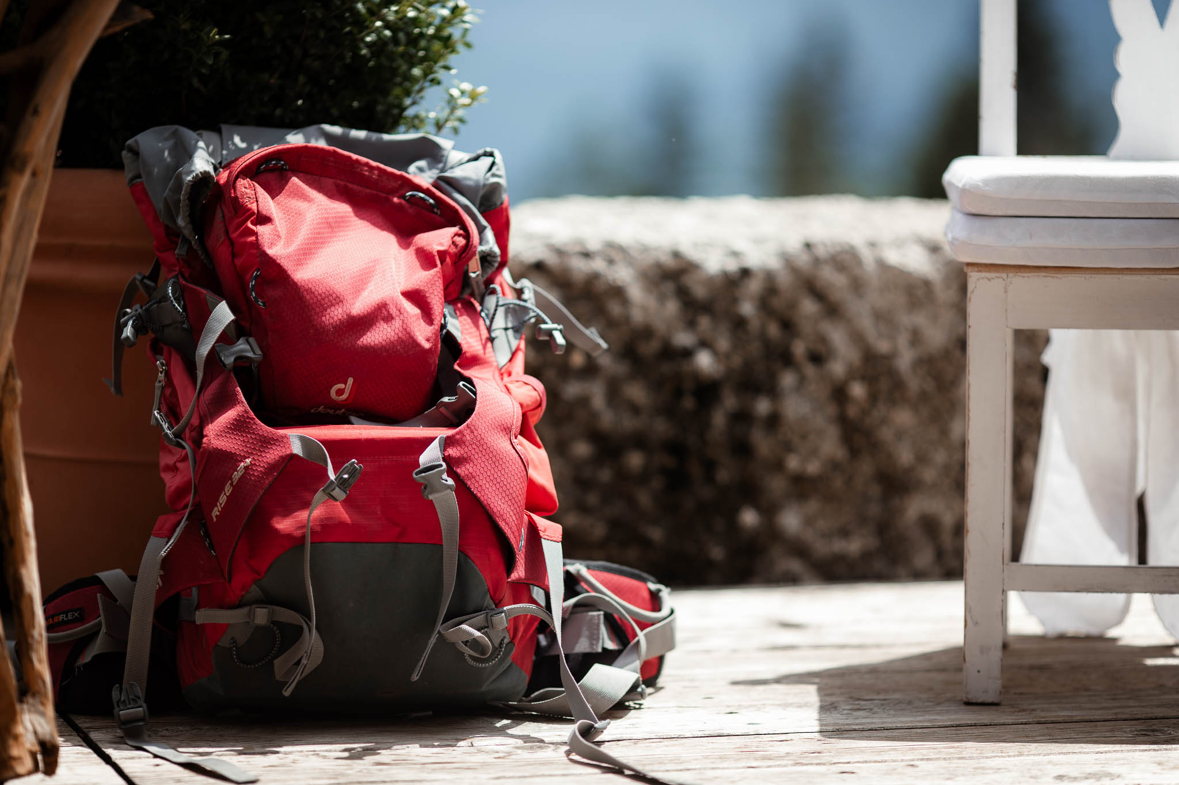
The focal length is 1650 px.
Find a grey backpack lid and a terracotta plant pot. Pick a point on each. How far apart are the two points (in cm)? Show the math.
Grey backpack lid: pixel (208, 152), depth ≈ 153.6 cm
Terracotta plant pot: pixel (72, 392), depth ≈ 166.1 cm
Offset across the image ≈ 27.8 cm
Depth offset = 166.1 − 153.6 = 12.5 cm
Distance = √(offset across the image² + depth offset²) = √(27.8² + 12.5²) = 30.5 cm
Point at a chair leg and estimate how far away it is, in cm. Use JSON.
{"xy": [985, 482], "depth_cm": 152.6}
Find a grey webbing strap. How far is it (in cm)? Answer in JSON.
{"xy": [149, 596], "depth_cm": 139.9}
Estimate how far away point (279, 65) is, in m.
1.685
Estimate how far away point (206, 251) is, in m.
1.495
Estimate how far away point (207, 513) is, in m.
1.387
